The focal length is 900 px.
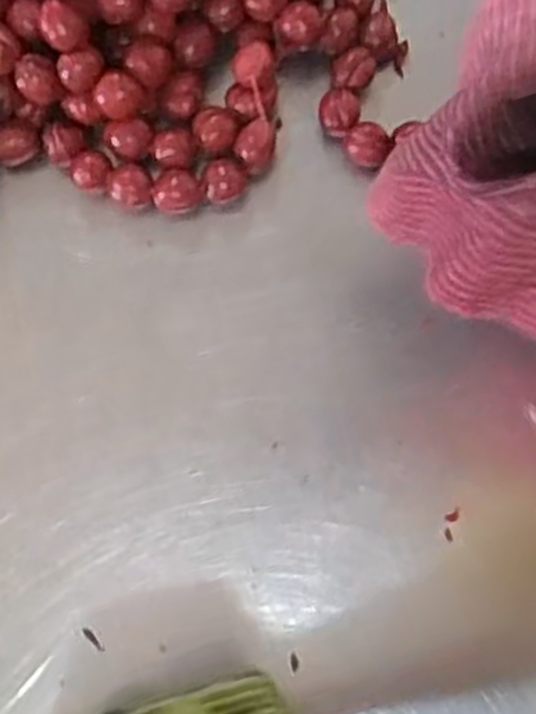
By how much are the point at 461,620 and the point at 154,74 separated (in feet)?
1.758

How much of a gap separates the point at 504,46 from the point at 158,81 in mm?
354

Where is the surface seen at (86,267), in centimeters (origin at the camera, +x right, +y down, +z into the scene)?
(-14.4, -7.2, 71.8)

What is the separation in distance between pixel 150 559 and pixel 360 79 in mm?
411

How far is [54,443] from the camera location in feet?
2.315

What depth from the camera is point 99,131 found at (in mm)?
715

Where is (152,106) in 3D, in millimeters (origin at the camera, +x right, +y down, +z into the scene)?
(-93, -201, 716)

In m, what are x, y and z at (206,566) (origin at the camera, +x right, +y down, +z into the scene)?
(-0.047, 0.158, 0.689)

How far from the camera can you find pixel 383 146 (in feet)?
2.312

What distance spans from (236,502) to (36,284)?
0.235 metres

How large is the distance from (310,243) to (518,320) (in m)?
0.259

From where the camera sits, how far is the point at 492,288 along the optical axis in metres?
0.470

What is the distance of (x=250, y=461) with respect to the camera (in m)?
0.700

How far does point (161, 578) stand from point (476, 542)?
0.789ft

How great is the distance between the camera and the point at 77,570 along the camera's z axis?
2.278 feet

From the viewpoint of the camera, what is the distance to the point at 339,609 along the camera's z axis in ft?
2.239

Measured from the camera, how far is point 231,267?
0.709 m

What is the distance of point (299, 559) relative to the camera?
0.686 meters
